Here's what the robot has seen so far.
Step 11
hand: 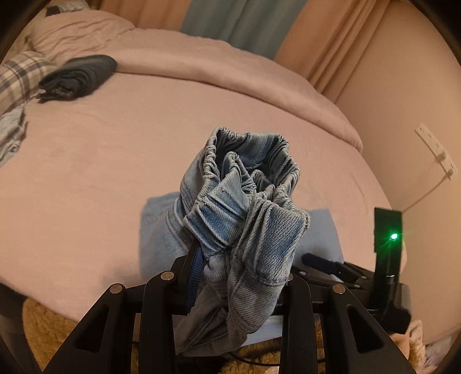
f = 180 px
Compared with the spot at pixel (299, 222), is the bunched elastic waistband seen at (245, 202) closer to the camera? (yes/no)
No

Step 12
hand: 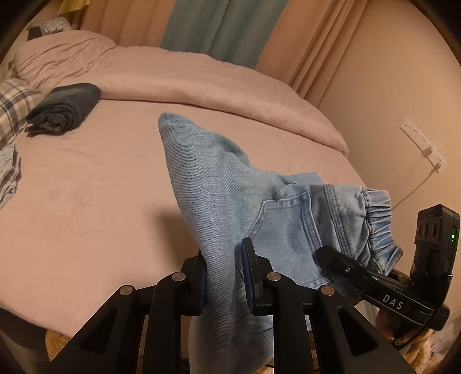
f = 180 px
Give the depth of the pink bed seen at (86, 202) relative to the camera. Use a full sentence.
The pink bed seen at (86, 202) has a depth from the camera of 8.1 inches.

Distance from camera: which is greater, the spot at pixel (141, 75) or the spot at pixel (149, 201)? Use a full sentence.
Checking the spot at pixel (141, 75) against the spot at pixel (149, 201), the farther from the camera turns out to be the spot at pixel (141, 75).

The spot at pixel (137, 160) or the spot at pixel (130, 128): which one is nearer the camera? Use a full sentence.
Out of the spot at pixel (137, 160) and the spot at pixel (130, 128), closest to the camera is the spot at pixel (137, 160).

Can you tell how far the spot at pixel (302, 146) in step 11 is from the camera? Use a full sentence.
The photo places the spot at pixel (302, 146) in step 11 at a depth of 17.8 inches.

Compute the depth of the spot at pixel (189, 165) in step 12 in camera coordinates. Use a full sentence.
The photo places the spot at pixel (189, 165) in step 12 at a depth of 4.1 inches.

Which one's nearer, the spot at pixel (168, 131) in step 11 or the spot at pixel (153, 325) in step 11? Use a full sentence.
Between the spot at pixel (153, 325) in step 11 and the spot at pixel (168, 131) in step 11, the nearer to the camera turns out to be the spot at pixel (153, 325) in step 11.

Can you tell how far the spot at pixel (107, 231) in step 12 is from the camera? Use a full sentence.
Seen from the camera, the spot at pixel (107, 231) in step 12 lies at a depth of 7.7 inches.

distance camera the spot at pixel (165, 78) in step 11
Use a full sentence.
The spot at pixel (165, 78) in step 11 is at a depth of 17.6 inches.

